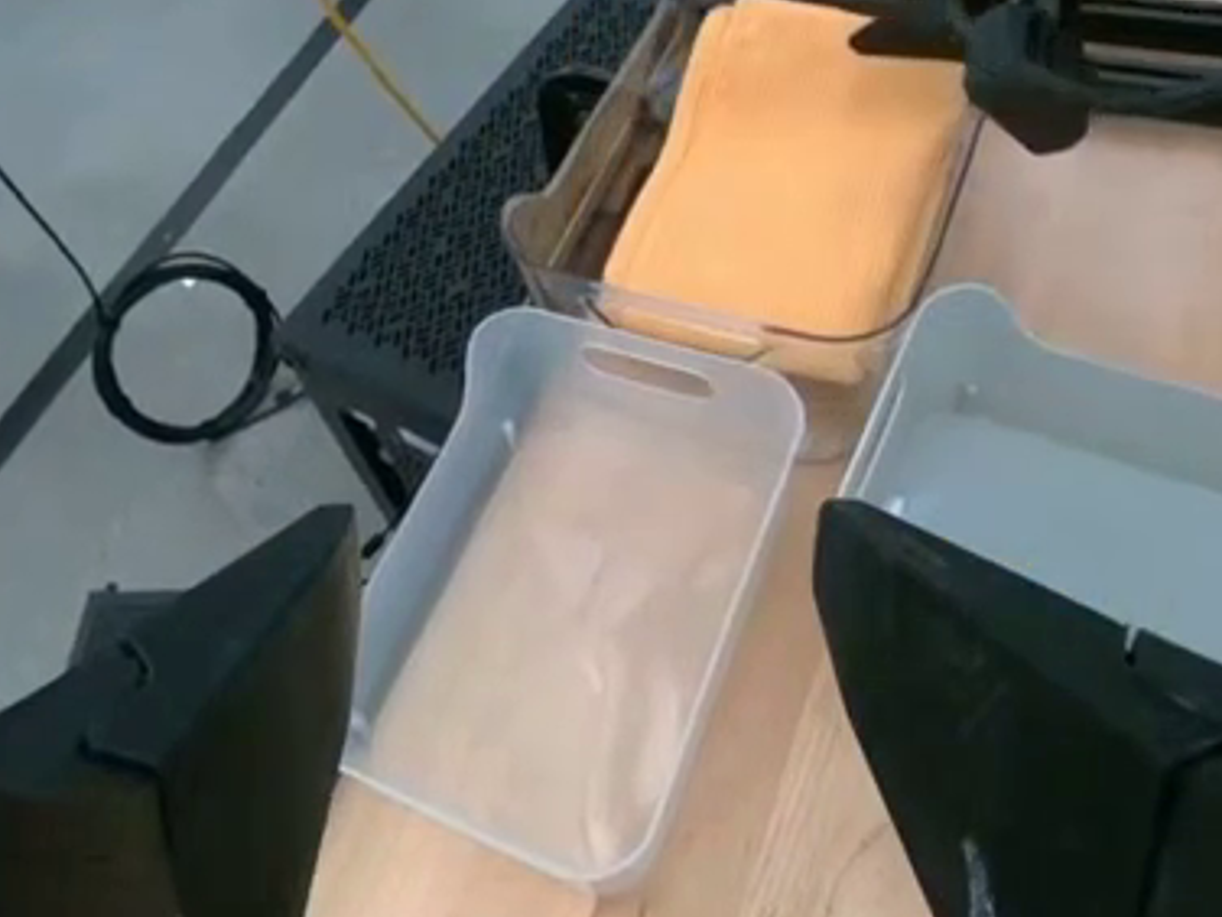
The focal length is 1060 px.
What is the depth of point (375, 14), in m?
2.177
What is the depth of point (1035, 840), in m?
0.071
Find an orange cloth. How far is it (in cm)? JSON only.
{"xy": [781, 222], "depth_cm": 49.2}
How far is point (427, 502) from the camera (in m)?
0.435
